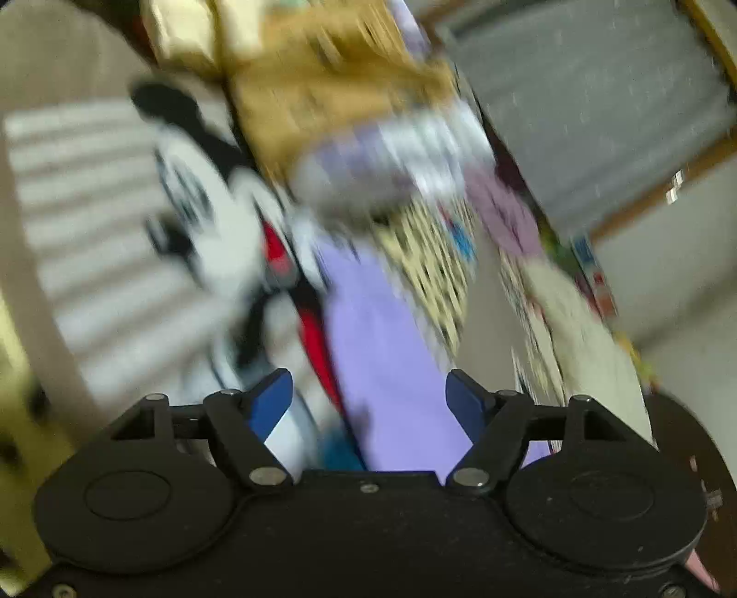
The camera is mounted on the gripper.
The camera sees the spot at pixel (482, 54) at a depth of 127.6 centimeters.
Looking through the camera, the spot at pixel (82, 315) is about 9.8 centimeters away.
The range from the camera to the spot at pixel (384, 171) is 22.4 centimeters.
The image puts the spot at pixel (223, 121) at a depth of 23.0 centimeters.
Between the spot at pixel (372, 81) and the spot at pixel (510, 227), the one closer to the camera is the spot at pixel (372, 81).
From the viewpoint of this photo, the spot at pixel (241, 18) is 18.8 centimeters away.
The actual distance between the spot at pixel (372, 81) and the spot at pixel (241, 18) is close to 12.5 centimeters.
